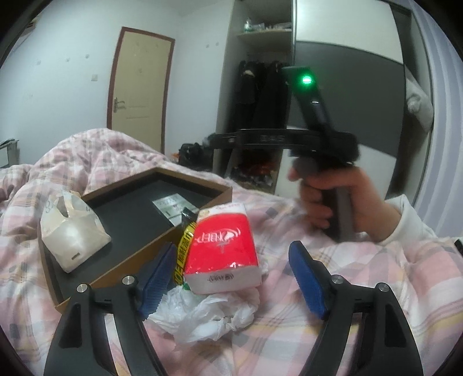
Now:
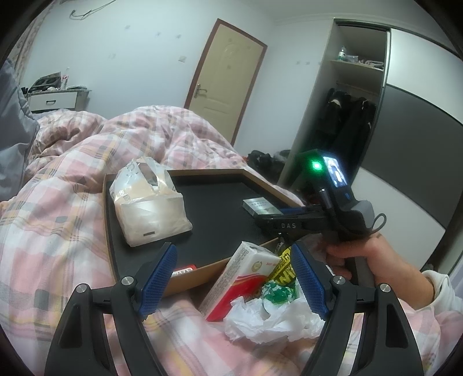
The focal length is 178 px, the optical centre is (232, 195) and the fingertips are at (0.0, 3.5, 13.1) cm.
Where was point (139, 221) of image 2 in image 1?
[63, 248]
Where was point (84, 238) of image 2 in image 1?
[31, 277]
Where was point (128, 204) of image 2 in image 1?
[49, 236]
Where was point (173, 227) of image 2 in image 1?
[92, 242]
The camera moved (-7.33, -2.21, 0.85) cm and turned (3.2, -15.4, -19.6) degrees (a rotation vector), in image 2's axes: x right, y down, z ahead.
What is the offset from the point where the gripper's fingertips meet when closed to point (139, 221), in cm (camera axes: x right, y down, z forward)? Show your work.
Match in image 1: (63, 248)
Lens distortion: too large to triangulate
Depth ≈ 17.9 cm
Right of the camera ≈ -10.5 cm
Down from the camera ≈ 3.0 cm
From the fingertips = (right, down, depth) − fingertips = (-10.5, 3.0, 17.9) − (0.0, 3.5, 13.1) = (-10.5, -0.5, 4.8) cm
Between the fingers? no
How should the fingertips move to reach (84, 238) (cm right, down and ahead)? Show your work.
Match in image 1: (31, 277)
Lens distortion: too large to triangulate
Depth ≈ 13.1 cm
Right of the camera ≈ -15.1 cm
Down from the camera ≈ 4.4 cm
From the fingertips = (right, down, depth) − fingertips = (-15.1, 4.4, 13.1) − (0.0, 3.5, 13.1) = (-15.1, 0.9, 0.0) cm
Between the fingers? no
